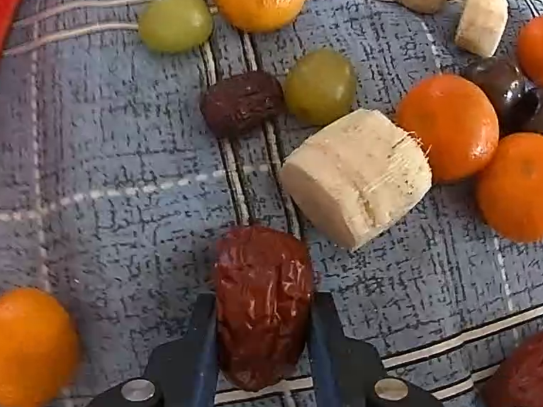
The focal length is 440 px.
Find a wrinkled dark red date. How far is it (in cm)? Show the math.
Position in the image: (262, 271)
Edges: (260, 226), (271, 383)
Apparent span = √((271 − 260)² + (383 − 226)²) = 157 px
True span ≈ 4.2 cm
Depth = focal length × true span ÷ apparent span = 440 × 4.2 ÷ 157 = 11.8 cm
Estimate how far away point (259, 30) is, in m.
0.150
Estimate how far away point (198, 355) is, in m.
0.090
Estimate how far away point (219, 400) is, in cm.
11.8
